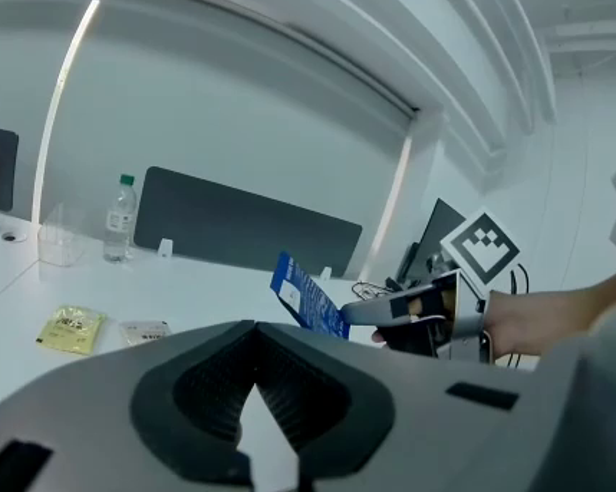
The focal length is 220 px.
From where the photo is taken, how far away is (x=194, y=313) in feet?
1.302

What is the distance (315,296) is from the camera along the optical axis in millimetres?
228

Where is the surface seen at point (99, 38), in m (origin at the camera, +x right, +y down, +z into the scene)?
(-0.733, -0.780, 0.337)

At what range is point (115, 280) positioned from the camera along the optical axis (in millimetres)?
349

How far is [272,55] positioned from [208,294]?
966 mm

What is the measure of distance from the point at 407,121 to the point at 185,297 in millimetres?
1479

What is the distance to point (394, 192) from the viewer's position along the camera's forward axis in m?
1.314

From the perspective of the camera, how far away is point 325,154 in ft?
3.276

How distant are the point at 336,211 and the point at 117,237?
98.4cm

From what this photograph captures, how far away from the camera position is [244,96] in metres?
0.724

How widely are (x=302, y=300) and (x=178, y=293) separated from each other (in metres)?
0.366

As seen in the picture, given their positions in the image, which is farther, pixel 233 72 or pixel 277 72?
pixel 277 72

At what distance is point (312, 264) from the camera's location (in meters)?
0.830

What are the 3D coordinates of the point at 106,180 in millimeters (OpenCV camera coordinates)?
(-747, -236, 568)

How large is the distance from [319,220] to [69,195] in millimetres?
983

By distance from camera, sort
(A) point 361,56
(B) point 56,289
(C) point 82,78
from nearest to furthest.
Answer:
(B) point 56,289, (C) point 82,78, (A) point 361,56

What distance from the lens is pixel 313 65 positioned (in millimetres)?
814

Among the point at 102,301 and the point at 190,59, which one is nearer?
the point at 102,301

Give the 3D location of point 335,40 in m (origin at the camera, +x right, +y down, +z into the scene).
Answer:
(0.183, -0.926, 0.762)

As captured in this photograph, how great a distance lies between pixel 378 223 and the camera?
4.401 ft

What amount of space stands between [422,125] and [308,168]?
0.824m

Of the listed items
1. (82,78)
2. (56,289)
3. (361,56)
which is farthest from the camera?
(361,56)

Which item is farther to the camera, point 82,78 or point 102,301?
point 82,78
